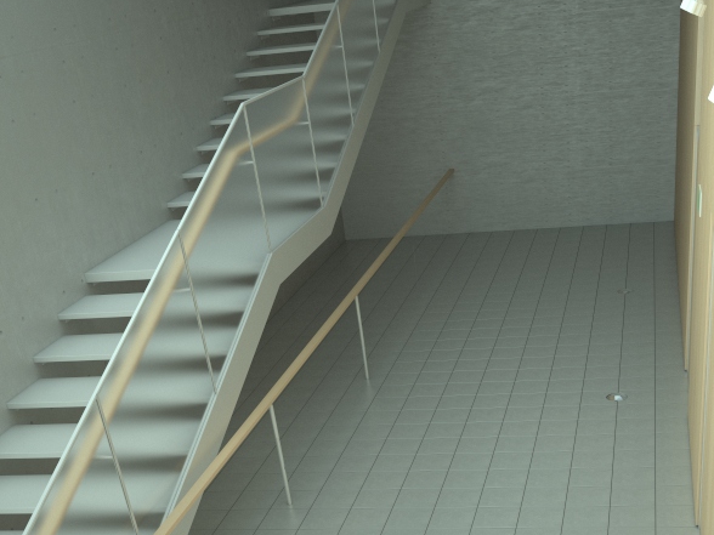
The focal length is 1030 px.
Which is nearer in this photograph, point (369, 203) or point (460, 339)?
point (460, 339)

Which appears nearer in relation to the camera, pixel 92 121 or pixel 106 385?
pixel 106 385

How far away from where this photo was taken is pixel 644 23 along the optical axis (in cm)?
1469

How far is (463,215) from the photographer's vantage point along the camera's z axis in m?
15.8

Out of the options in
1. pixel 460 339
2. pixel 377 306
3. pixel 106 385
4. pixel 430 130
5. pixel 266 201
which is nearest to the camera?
pixel 106 385

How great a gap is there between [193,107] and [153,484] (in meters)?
5.93

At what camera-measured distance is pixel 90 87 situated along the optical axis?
9.40 meters

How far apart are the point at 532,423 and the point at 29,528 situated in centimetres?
504

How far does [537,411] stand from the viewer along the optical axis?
29.9 feet

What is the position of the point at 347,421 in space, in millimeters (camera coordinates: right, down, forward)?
(-101, 1309, 9440)

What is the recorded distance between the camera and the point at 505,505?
24.5 ft

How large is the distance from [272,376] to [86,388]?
3437 millimetres

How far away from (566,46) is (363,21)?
13.6 feet

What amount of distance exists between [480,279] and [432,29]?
3.61m

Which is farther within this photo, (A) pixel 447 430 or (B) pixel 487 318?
(B) pixel 487 318

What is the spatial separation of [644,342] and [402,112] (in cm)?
623

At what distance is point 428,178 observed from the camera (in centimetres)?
1582

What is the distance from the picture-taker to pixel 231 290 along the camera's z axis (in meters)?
7.59

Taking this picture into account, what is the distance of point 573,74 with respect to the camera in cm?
1503

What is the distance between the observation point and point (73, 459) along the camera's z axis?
5.30 metres

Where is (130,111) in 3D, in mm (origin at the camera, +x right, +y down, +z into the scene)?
(-1900, -1208, 10032)

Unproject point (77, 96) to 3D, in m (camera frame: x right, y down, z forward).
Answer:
(-2.13, -1.19, 9.16)

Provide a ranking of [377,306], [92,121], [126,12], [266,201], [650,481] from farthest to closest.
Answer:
[377,306]
[126,12]
[92,121]
[266,201]
[650,481]
